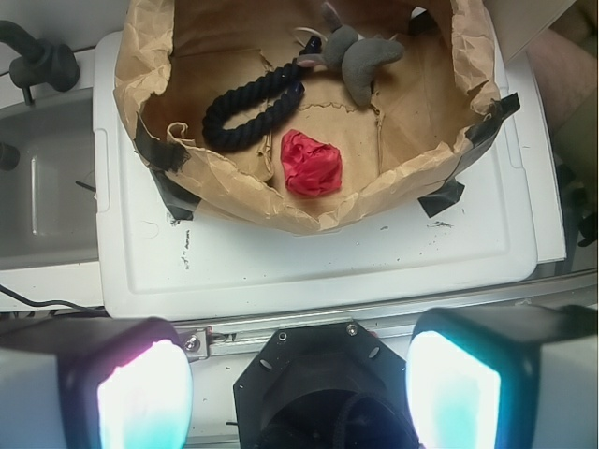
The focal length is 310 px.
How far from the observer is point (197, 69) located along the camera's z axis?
0.976 feet

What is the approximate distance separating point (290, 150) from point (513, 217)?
0.729ft

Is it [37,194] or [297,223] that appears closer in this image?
[297,223]

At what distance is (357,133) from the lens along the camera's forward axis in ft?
0.960

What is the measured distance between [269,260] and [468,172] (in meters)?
0.207

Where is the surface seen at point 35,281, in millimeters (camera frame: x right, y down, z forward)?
(-262, 55, 306)

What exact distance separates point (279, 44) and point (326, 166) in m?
0.140

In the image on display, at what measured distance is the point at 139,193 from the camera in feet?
0.965

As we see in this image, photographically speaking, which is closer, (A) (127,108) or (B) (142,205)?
(A) (127,108)

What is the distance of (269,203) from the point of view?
15.9 centimetres

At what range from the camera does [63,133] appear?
12.60 inches

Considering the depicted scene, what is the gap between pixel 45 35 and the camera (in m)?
0.295

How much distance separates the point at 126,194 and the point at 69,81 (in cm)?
14.7

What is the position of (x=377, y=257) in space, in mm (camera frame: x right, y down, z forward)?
(86, 26, 284)

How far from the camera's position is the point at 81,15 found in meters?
0.283

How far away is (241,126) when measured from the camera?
27.4 cm

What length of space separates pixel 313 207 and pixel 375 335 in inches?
5.12

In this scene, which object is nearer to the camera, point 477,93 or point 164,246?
point 477,93

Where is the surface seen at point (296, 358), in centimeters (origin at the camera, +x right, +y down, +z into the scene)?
(1.0, 10.8, 25.6)

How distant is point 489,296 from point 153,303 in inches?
12.42

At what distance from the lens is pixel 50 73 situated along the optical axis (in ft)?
0.966
